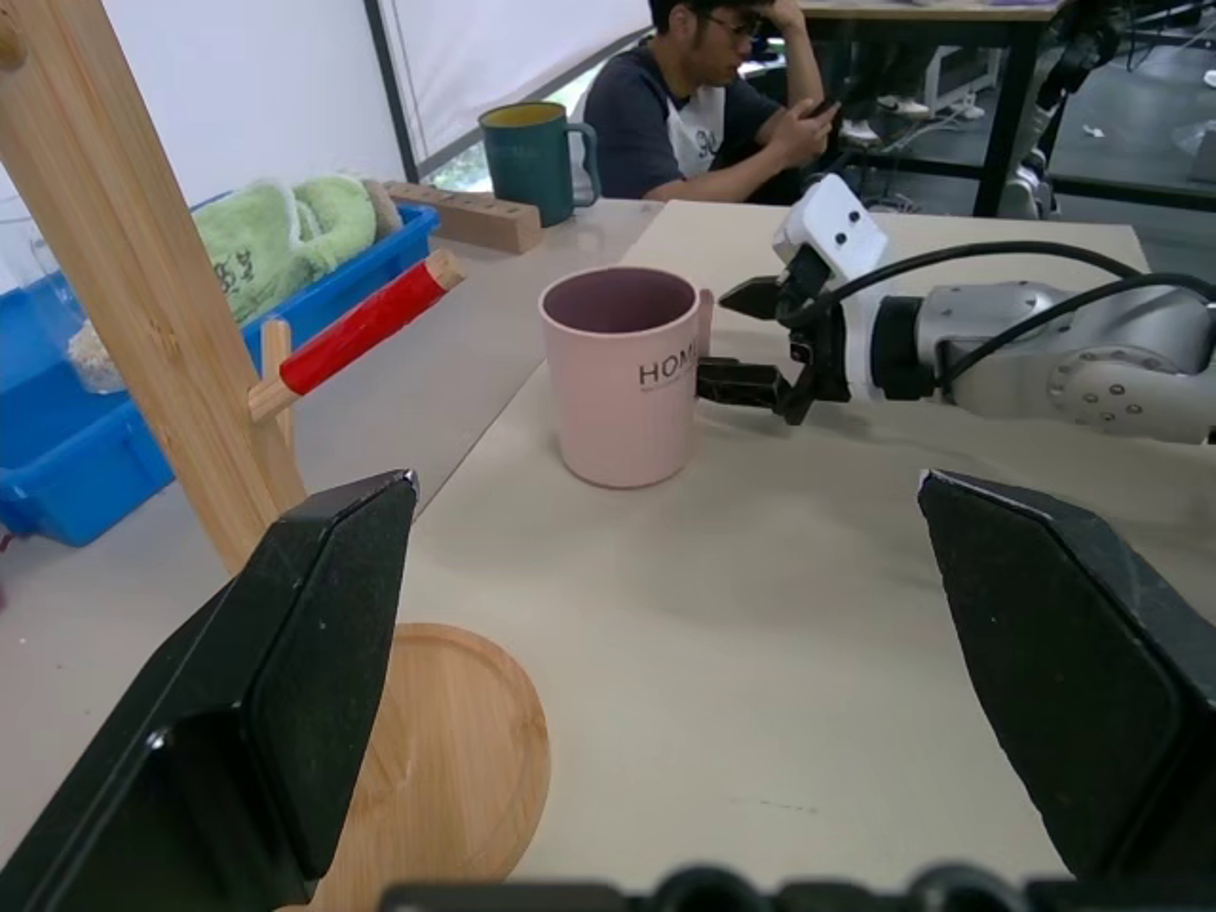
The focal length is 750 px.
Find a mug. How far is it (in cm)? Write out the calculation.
Location: (525, 133)
Edge pixels: (491, 173), (596, 152)
Span in the image = √((596 − 491)² + (173 − 152)²) = 107 px
True span ≈ 10.2 cm
Distance from the camera = focal length × true span / span in the image = 750 × 10.2 / 107 = 71.5 cm
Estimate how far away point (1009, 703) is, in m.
0.080
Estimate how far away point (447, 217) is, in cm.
71.3
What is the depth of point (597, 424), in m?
0.380
